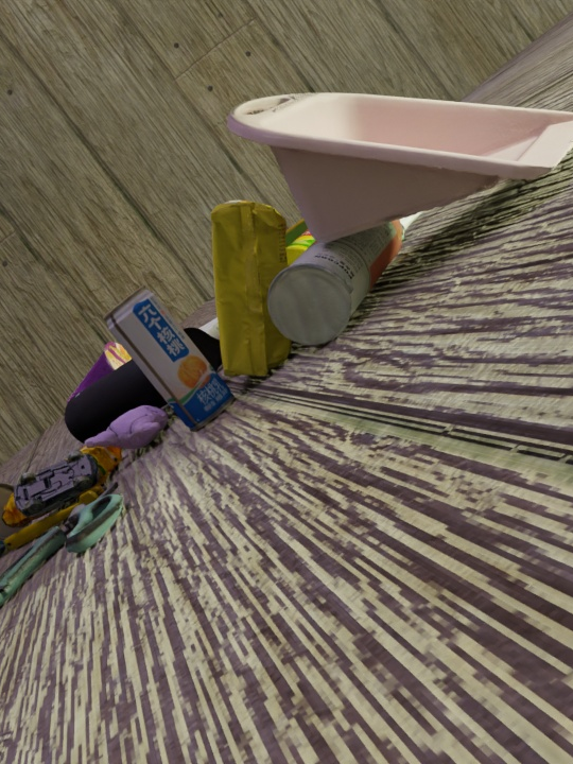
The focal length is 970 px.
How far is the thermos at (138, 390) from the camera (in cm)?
112.5
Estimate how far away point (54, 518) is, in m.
0.970
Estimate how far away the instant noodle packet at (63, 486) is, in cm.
104.9
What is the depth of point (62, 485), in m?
0.954
